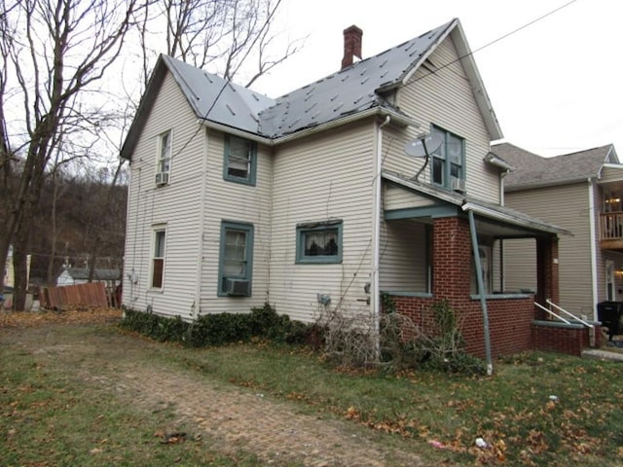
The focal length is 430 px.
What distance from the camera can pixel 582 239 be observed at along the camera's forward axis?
16.6 meters

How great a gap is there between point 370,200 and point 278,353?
404cm

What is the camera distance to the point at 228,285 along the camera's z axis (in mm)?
11047

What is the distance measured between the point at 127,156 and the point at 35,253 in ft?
161

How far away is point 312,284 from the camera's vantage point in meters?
10.8

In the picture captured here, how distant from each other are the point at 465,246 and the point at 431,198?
118 cm

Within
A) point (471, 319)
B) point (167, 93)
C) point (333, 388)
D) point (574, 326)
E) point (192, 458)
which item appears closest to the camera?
point (192, 458)

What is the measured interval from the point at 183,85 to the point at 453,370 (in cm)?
998

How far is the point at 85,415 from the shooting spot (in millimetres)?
5457

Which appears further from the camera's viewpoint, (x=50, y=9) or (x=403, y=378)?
(x=50, y=9)

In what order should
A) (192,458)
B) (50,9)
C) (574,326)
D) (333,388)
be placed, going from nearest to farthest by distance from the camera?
1. (192,458)
2. (333,388)
3. (574,326)
4. (50,9)

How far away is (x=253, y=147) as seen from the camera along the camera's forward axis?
39.6ft

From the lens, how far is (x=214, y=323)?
10578 mm

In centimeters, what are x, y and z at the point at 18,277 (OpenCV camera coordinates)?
(-1302, 197, 1906)

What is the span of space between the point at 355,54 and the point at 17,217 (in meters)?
15.4

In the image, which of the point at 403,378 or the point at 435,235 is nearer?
the point at 403,378

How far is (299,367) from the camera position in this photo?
835 centimetres

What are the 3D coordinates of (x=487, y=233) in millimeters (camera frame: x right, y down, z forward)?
(5122, 14, 12523)

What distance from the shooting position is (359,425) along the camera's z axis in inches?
212

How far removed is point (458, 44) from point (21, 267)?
1944 centimetres

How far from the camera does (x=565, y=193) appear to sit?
17297 mm

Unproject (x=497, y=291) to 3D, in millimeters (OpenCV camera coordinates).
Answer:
(5923, 1840, 13648)
